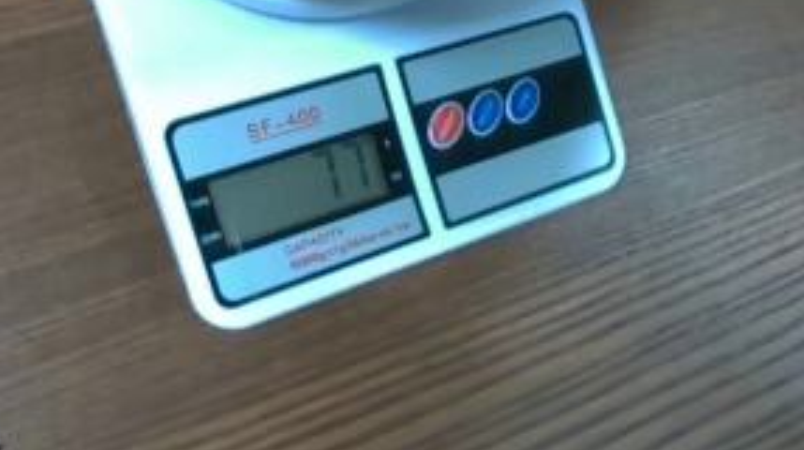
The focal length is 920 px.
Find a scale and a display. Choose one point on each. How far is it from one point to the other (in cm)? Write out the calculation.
Scale: at (375, 125), depth ≈ 28.0 cm
Display: at (299, 189), depth ≈ 26.9 cm
Offset across the image ≈ 2.9 cm
Depth offset = 28.0 - 26.9 = 1.1 cm
Distance = √(offset across the image² + depth offset²) = √(2.9² + 1.1²) = 3.1 cm
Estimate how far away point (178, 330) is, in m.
0.267
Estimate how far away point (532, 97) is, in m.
0.302
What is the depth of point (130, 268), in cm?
26.5
